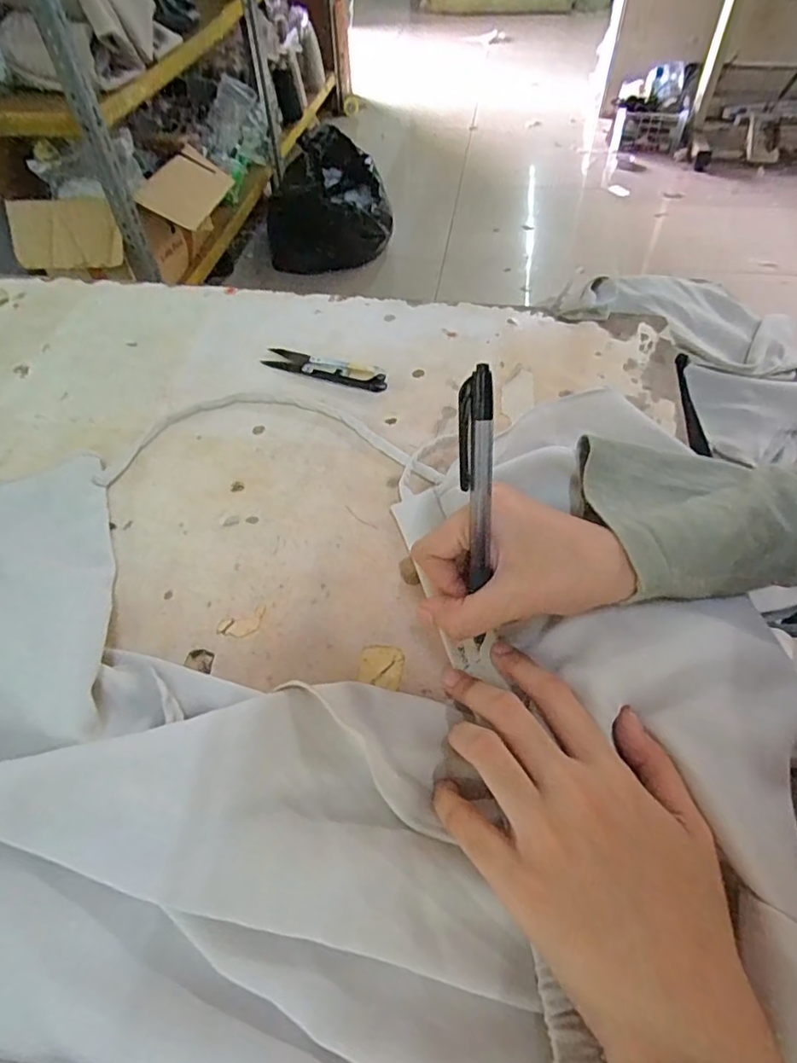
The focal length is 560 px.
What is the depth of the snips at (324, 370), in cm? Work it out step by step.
Endpoints: (262, 360), (386, 389)
Real size ≈ 9.8 cm
Size in the image = √((386 − 262)² + (389 − 360)²) = 127 px
Depth = focal length × real size ÷ size in the image = 560 × 9.8 ÷ 127 = 43.2 cm
